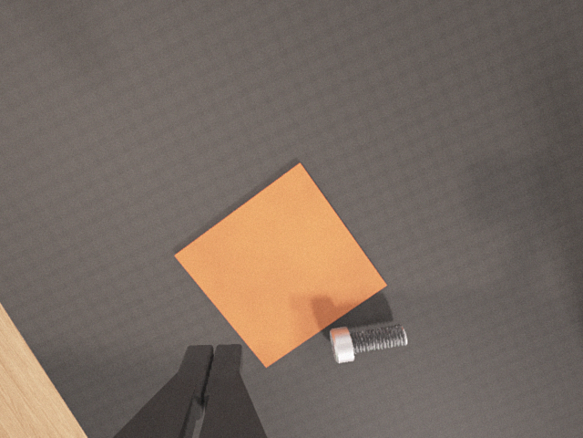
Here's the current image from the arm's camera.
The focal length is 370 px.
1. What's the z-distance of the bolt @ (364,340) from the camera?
The depth is 20.6 centimeters.
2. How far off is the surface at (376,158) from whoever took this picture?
Roughly 20.0 centimeters.
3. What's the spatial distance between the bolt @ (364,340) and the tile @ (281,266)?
I get 6.2 centimeters.
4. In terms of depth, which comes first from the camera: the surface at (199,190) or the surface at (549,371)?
The surface at (199,190) is in front.
